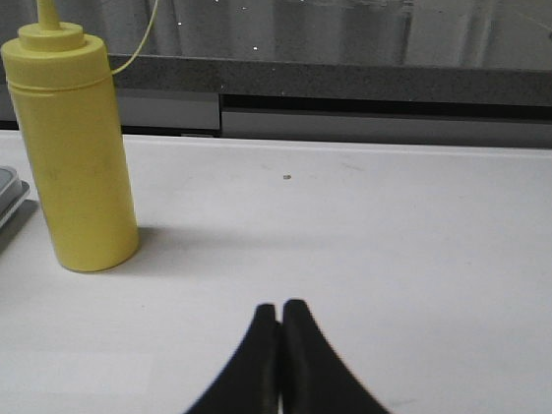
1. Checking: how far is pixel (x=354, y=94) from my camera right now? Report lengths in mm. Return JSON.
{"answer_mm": 540}
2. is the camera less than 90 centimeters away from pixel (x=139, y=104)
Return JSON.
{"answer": true}
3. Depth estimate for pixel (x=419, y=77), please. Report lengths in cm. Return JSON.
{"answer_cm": 52.6}
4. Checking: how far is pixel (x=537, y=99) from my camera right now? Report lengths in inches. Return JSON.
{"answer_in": 21.0}
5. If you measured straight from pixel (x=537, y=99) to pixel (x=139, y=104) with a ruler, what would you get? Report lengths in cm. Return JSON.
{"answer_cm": 45.1}
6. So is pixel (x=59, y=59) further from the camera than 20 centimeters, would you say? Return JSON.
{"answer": true}
